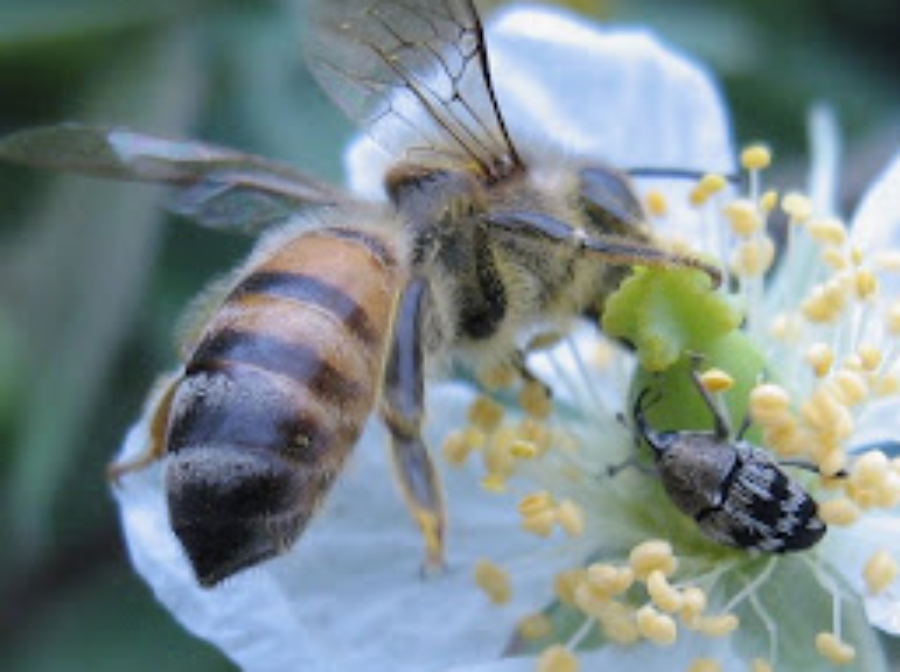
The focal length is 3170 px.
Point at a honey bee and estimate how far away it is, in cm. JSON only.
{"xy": [358, 260], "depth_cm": 6.5}
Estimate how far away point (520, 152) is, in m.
0.068
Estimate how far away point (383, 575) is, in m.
0.068
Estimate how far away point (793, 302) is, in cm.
7.2
